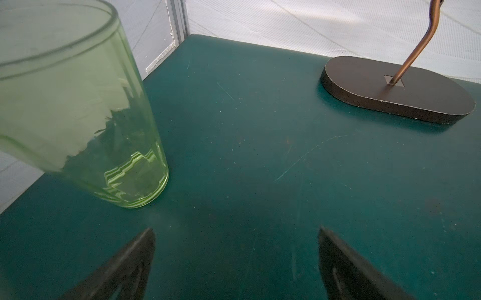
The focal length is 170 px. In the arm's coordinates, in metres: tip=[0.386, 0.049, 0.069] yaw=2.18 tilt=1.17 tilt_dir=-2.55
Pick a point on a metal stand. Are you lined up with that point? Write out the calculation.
Metal stand: pixel (395, 91)
Going straight down, the gripper lands at: (236, 259)
Offset right in the image ≈ 0.247 m
Offset up in the image ≈ 0.207 m
Image right, in the arm's axes = (cos(yaw), sin(yaw)) = (cos(2.18), sin(2.18)) = (-0.572, 0.820)
Image up, in the arm's axes = (-sin(yaw), cos(yaw)) = (-0.820, -0.572)
Move = offset right × image right + offset up × image up = 0.247 × (-0.572, 0.820) + 0.207 × (-0.820, -0.572) = (-0.311, 0.084) m
Goal = tip + move = (0.386, 0.049) + (-0.311, 0.084) = (0.075, 0.133) m
Length of the move = √((-0.311)² + 0.084²) = 0.322 m
Lined up (within 0.02 m)? 0.322 ≥ 0.02, so no
